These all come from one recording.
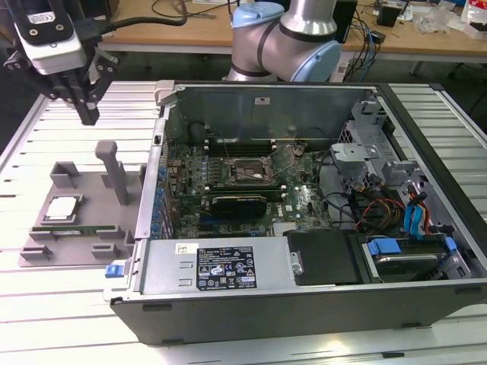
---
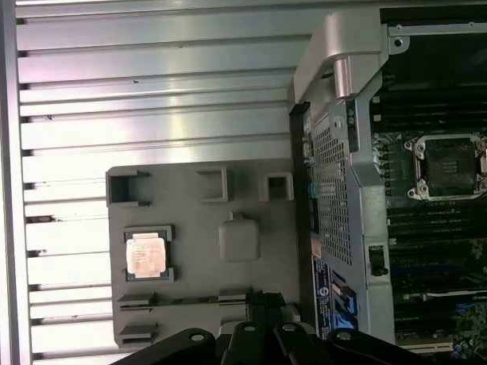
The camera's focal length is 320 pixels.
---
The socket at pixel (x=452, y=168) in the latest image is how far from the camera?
approximately 35.6 centimeters
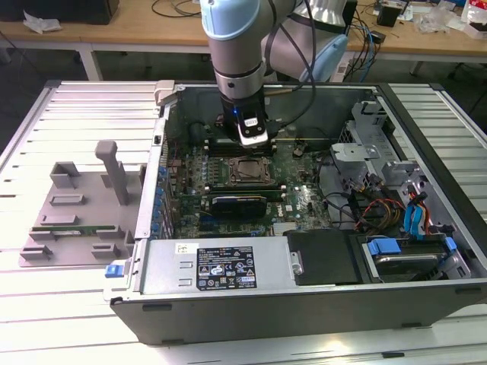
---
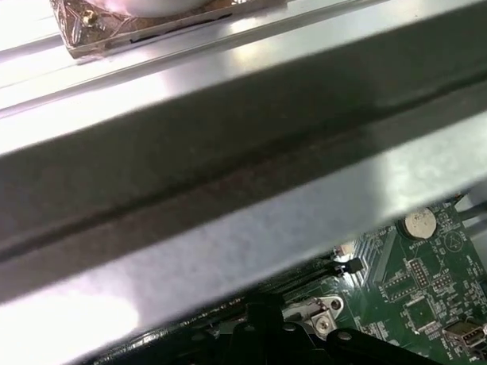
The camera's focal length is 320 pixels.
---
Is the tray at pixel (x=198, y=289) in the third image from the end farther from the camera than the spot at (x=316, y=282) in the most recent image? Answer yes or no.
yes
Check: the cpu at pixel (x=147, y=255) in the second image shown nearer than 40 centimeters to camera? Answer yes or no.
yes
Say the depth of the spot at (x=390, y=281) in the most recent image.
approximately 18.3 centimeters
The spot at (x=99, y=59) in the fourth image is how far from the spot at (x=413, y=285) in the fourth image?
approximately 24.8 centimeters
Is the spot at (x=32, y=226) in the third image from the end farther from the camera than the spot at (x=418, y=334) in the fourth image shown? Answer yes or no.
yes
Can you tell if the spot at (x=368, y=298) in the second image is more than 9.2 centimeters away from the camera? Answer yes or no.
yes
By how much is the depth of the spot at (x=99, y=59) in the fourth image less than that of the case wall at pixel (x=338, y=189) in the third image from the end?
3.9 centimeters
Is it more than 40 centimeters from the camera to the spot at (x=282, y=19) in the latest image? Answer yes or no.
no
